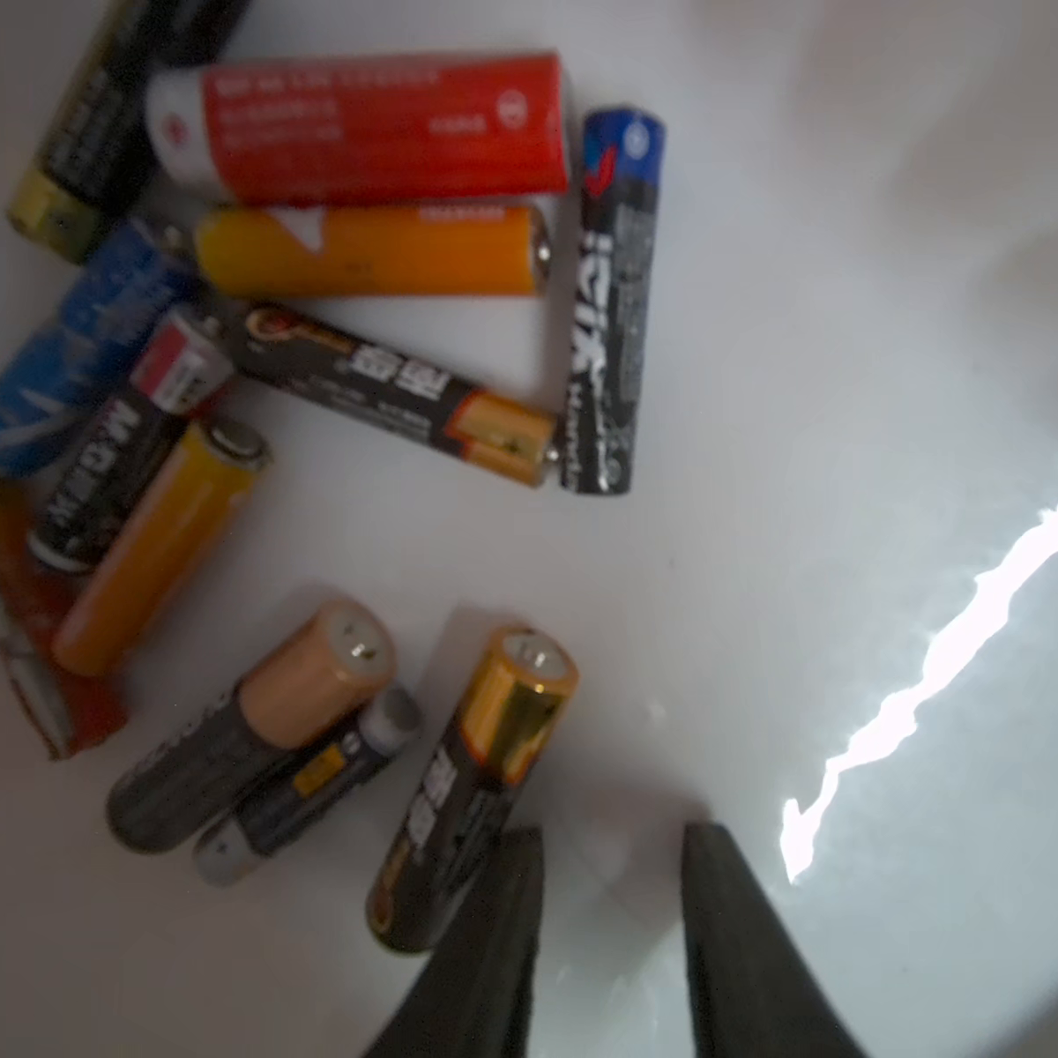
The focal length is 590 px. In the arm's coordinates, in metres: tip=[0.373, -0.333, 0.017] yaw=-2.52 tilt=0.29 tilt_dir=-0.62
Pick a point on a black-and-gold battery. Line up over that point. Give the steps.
Black-and-gold battery: pixel (468, 787)
Spot straight below the gripper: (609, 830)
Offset right in the picture ≈ -0.019 m
Offset up in the picture ≈ 0.018 m
Picture right, in the arm's axes = (cos(yaw), sin(yaw)) = (cos(-2.52), sin(-2.52)) = (-0.813, -0.582)
Picture up, in the arm's axes = (-sin(yaw), cos(yaw)) = (0.582, -0.813)
Move = offset right * picture right + offset up * picture up = -0.019 * (-0.813, -0.582) + 0.018 * (0.582, -0.813) = (0.026, -0.004) m
Goal = tip + move = (0.373, -0.333) + (0.026, -0.004) = (0.399, -0.337) m
Length of the move = sqrt(0.026^2 + (-0.004)^2) = 0.026 m
Already lined up (within 0.02 m)? 0.026 >= 0.02, so no
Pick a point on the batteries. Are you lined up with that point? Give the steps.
Batteries: pixel (384, 250)
Spot straight below the gripper: (609, 830)
Offset right in the picture ≈ -0.027 m
Offset up in the picture ≈ 0.086 m
Picture right, in the arm's axes = (cos(yaw), sin(yaw)) = (cos(-2.52), sin(-2.52)) = (-0.813, -0.582)
Picture up, in the arm's axes = (-sin(yaw), cos(yaw)) = (0.582, -0.813)
Move = offset right * picture right + offset up * picture up = -0.027 * (-0.813, -0.582) + 0.086 * (0.582, -0.813) = (0.072, -0.054) m
Goal = tip + move = (0.373, -0.333) + (0.072, -0.054) = (0.445, -0.387) m
Length of the move = sqrt(0.072^2 + (-0.054)^2) = 0.090 m
Lined up (within 0.02 m)? 0.090 >= 0.02, so no
